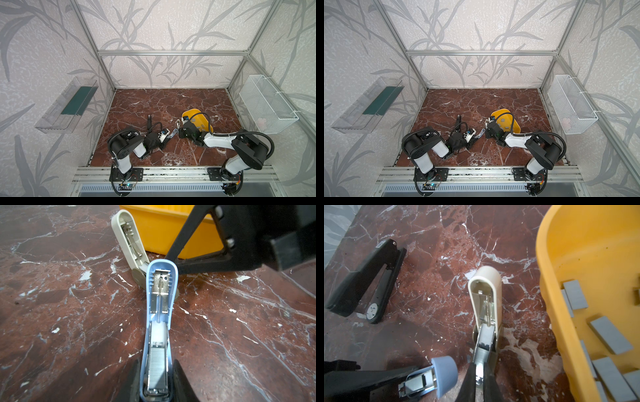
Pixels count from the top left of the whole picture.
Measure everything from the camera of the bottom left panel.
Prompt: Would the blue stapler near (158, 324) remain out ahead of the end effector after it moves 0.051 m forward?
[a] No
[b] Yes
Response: [a] No

